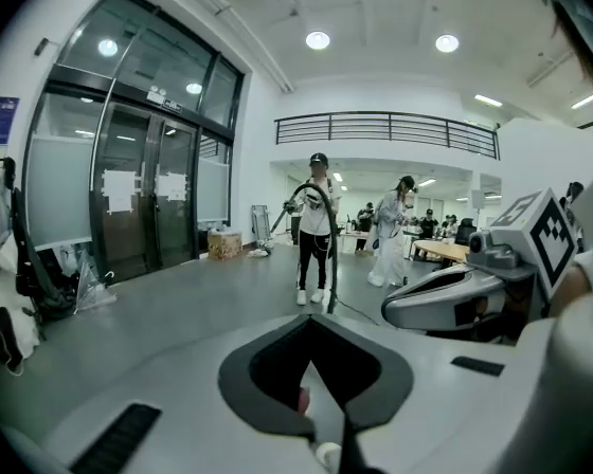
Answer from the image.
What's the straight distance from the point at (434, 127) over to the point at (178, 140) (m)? 5.24 meters
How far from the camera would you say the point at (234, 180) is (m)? 3.27 meters
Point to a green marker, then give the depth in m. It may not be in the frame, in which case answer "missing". missing
